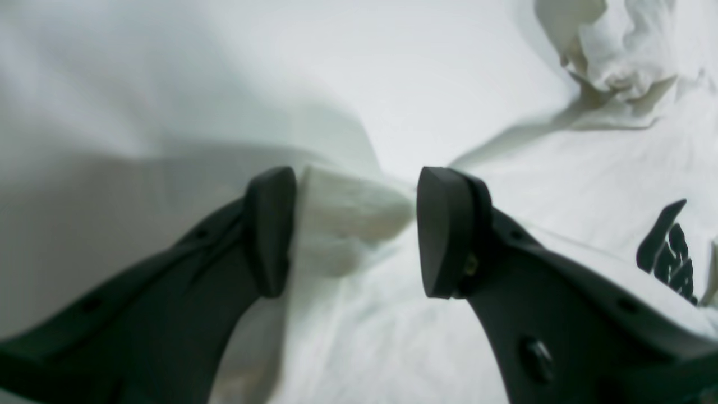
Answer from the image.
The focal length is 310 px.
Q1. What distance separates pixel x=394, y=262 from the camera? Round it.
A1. Depth: 0.17 m.

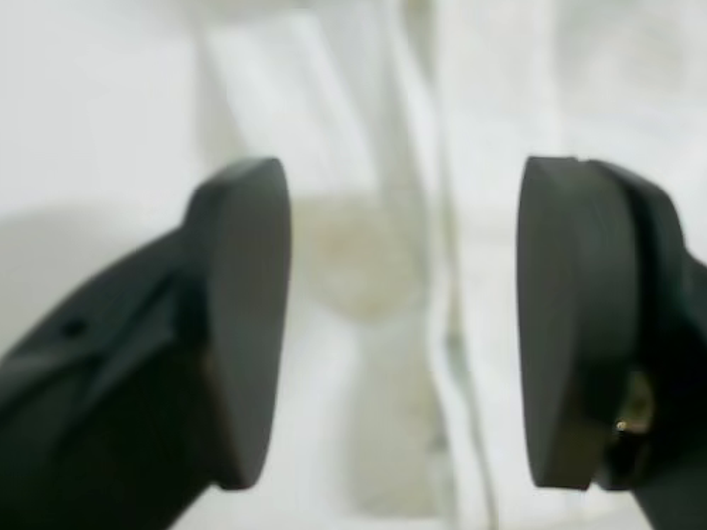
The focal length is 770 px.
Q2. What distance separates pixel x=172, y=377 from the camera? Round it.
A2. Depth: 0.09 m.

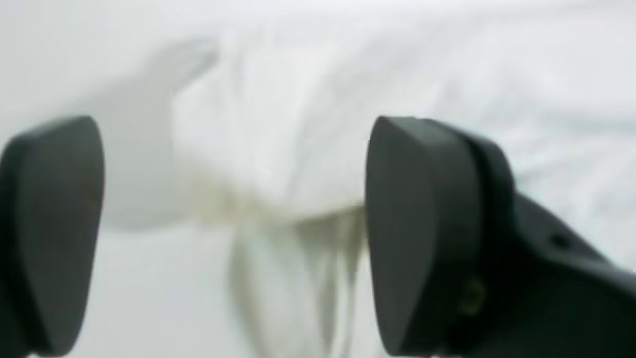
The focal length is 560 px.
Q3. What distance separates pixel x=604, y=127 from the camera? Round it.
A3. Depth: 0.23 m.

